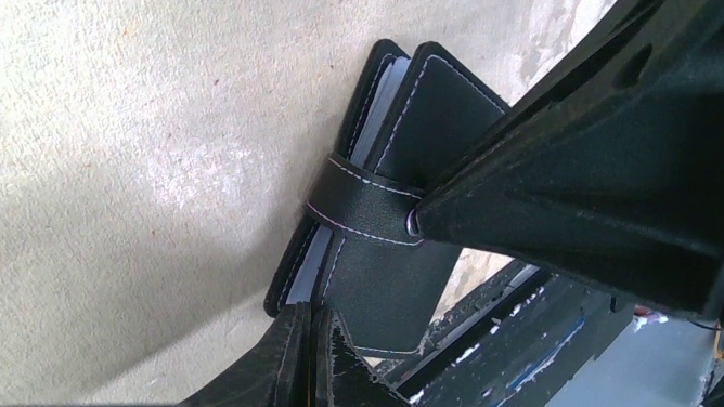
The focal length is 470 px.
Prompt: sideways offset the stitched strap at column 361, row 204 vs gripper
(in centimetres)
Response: 1.5 cm right

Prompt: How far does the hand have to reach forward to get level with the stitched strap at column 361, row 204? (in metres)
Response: 0.023 m

